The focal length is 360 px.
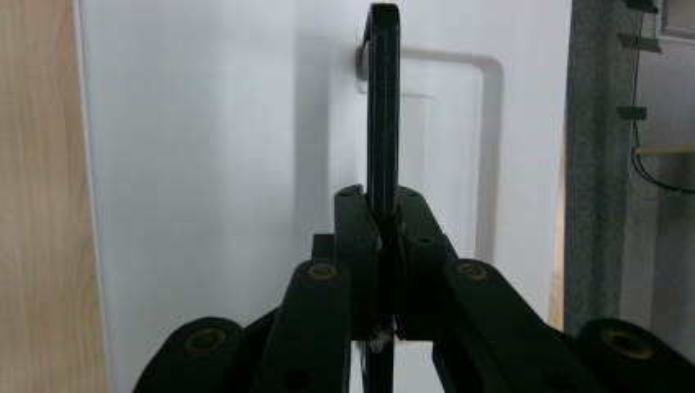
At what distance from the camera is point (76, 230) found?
0.27 metres

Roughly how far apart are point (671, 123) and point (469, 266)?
68.54 inches

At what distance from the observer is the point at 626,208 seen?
1280mm

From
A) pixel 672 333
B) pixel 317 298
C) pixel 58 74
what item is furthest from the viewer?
pixel 672 333

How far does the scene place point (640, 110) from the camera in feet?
4.16

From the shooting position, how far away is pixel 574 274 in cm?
123.1

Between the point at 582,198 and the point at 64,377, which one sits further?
the point at 582,198

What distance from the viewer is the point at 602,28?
1184 mm

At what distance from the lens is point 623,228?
1.28 m

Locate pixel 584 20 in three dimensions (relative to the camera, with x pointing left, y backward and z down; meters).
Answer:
(-0.780, -1.160, -0.578)

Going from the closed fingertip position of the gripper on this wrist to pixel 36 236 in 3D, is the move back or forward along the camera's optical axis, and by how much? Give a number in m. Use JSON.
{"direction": "forward", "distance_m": 0.154}

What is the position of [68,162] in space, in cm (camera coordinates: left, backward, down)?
(21.2, -26.9, -2.5)

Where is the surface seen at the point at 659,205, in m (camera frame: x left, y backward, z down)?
(-1.179, -1.330, 0.035)

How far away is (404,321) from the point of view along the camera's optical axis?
80 millimetres

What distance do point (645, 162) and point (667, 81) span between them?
31.4 cm

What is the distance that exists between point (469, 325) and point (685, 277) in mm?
1906

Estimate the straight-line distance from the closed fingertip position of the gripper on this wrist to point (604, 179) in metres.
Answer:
1.44

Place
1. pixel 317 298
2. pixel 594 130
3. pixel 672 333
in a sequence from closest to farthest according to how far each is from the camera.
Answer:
pixel 317 298, pixel 594 130, pixel 672 333

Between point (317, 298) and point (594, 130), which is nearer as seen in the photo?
point (317, 298)

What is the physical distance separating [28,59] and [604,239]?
1.54 metres

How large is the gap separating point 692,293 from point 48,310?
200.2 cm

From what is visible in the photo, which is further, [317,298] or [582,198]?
[582,198]

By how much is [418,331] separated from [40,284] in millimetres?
315

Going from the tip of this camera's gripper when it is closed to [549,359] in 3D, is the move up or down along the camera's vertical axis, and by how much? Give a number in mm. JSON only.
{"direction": "down", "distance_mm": 17}

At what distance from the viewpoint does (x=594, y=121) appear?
1.21 meters

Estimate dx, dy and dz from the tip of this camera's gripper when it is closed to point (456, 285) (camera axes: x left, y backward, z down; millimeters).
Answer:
(-12, 44, 11)

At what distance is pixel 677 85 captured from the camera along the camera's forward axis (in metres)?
1.31
